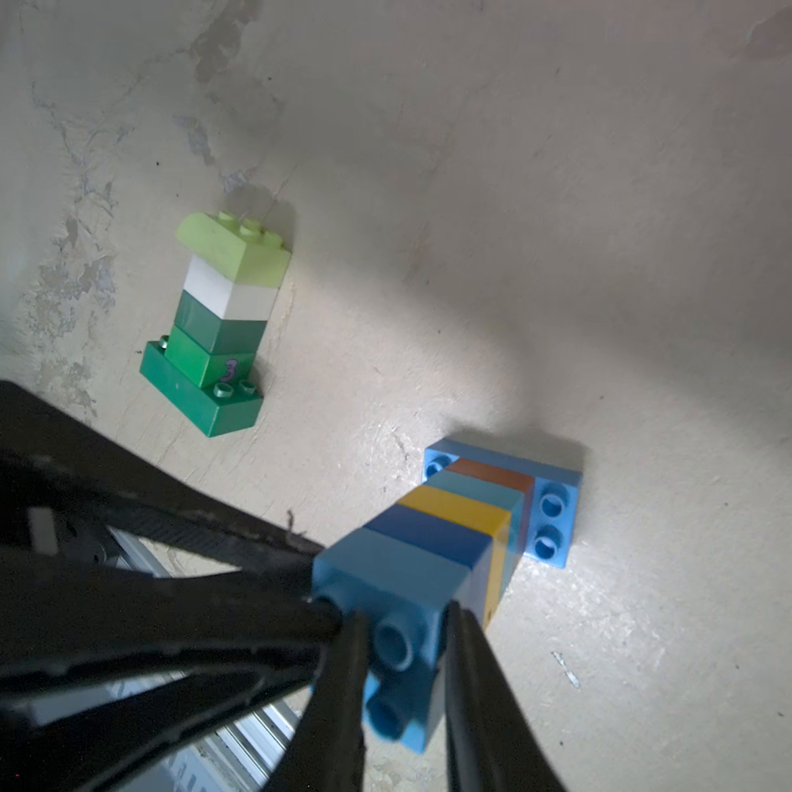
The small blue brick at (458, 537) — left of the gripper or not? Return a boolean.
False
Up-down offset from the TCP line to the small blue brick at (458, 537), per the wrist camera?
Up 10 millimeters.
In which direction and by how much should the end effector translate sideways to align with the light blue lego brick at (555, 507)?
Right 55 millimeters.
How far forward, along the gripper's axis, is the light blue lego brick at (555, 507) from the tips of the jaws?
~73 millimeters.
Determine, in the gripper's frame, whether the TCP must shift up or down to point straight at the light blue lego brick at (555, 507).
Down.
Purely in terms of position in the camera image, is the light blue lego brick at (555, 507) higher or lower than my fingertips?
Higher.
